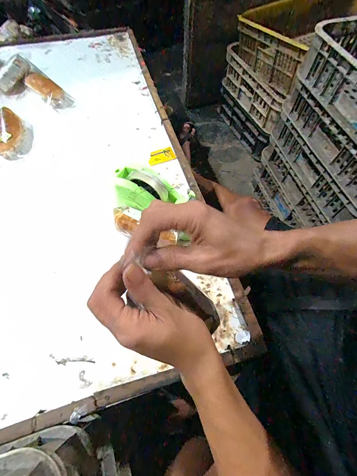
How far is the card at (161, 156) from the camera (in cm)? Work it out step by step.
Edge pixels: (148, 161), (174, 153)
Physical size ≈ 7.4 cm
Apparent size = √((174 − 148)² + (161 − 153)²) = 27 px
Focal length ≈ 230 px
Depth = focal length × physical size ÷ apparent size = 230 × 7.4 ÷ 27 = 63.0 cm
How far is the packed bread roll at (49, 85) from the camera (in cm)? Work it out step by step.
Edge pixels: (28, 71), (71, 107)
Physical size ≈ 16.9 cm
Apparent size = √((71 − 28)² + (107 − 71)²) = 56 px
Depth = focal length × physical size ÷ apparent size = 230 × 16.9 ÷ 56 = 69.4 cm
